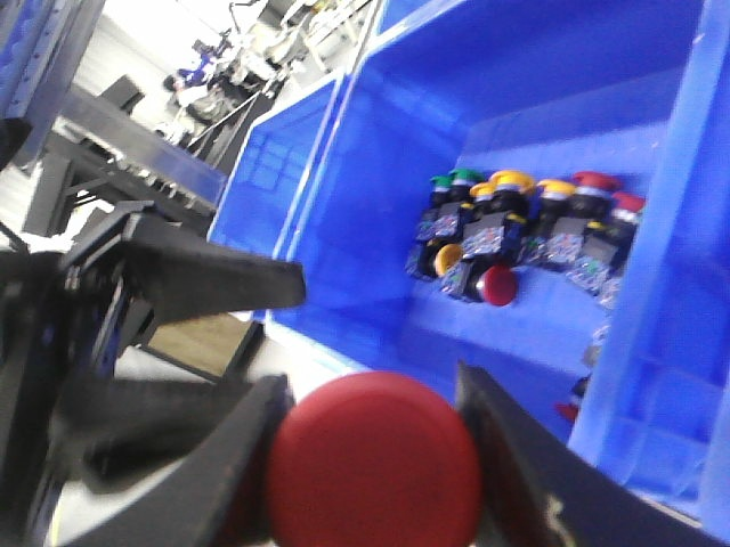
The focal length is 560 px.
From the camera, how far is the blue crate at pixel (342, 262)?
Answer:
Looks like 24.6 in.
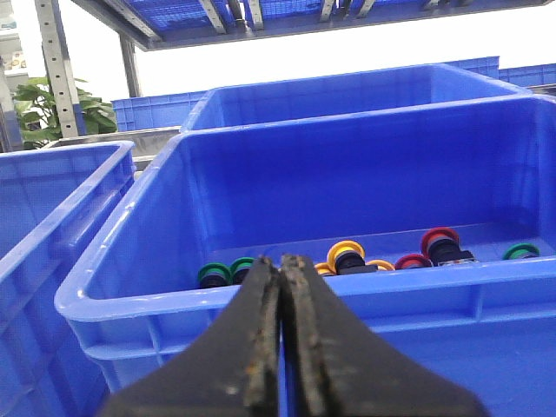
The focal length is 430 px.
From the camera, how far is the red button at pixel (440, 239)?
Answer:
Looks like 16.6 in.
